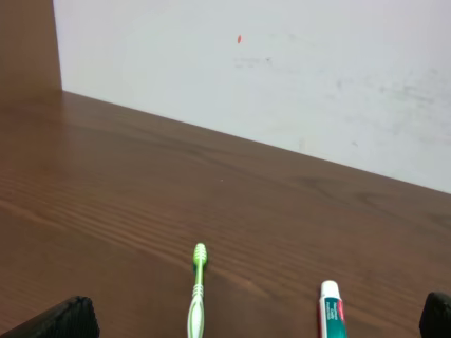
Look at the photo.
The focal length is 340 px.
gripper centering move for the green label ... right 0.071 m, then down 0.155 m
